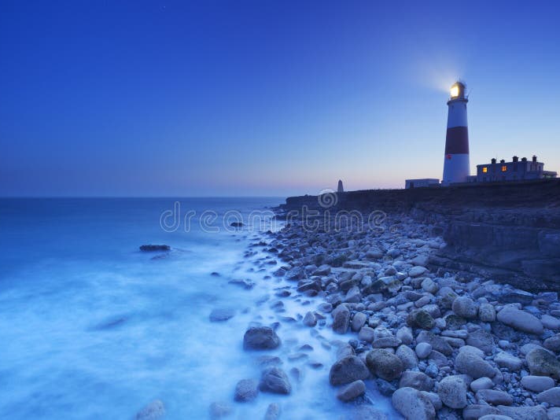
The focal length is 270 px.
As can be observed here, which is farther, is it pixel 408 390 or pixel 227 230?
pixel 227 230

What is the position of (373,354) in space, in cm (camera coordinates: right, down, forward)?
(108, 166, 313)

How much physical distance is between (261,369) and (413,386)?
1.96m

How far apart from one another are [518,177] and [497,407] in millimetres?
19577

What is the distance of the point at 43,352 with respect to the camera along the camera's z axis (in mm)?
4646

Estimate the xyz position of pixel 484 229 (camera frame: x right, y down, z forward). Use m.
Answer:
(3.96, 0.38, 5.29)

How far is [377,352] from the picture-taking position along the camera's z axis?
312 cm

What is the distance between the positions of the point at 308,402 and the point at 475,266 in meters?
3.81

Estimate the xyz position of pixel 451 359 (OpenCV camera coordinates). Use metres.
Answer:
(1.92, 1.67, 3.06)

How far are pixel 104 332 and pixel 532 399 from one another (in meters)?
6.38

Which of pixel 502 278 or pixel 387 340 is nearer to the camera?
pixel 387 340

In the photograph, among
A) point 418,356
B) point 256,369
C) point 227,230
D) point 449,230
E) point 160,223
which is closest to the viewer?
point 418,356

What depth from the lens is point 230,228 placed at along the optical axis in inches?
921

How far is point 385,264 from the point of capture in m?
6.34

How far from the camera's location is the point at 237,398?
323cm

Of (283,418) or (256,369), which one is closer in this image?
(283,418)

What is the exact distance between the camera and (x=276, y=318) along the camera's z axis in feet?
17.3

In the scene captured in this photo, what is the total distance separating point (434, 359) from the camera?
3069mm

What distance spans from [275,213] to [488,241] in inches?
1376

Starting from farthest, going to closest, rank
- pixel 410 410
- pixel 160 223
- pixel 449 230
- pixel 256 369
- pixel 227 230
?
pixel 160 223 > pixel 227 230 > pixel 449 230 > pixel 256 369 > pixel 410 410

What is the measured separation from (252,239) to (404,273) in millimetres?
12152

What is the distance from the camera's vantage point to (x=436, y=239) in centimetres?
722

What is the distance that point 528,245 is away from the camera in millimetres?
4588
